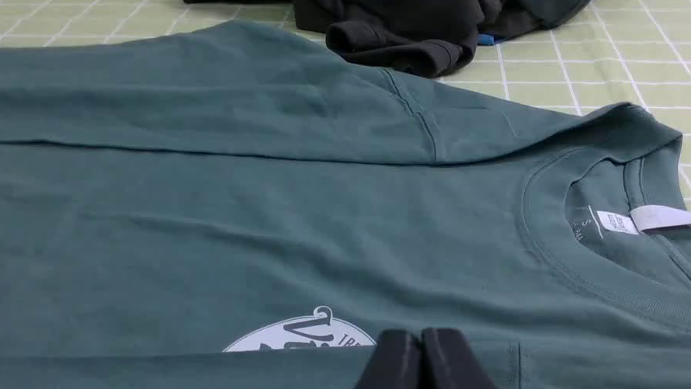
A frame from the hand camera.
### Looking at this photo, what's the depth of the spot at pixel (551,266)?
0.334m

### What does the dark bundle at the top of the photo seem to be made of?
Fabric

### For this image, determine the depth of the collar at (600,290).
0.318m

### At what distance from the camera does the spot at pixel (446,246) appear?
0.354m

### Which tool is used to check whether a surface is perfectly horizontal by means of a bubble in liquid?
A spirit level

### Estimate how far from the lens the spot at pixel (422,60) is.
0.516m

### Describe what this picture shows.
A dark green shirt with its sides folded inward lies on a pale green surface with a white grid, with a dark bundle of cloth behind it and the dark tips of a gripper at the bottom edge.

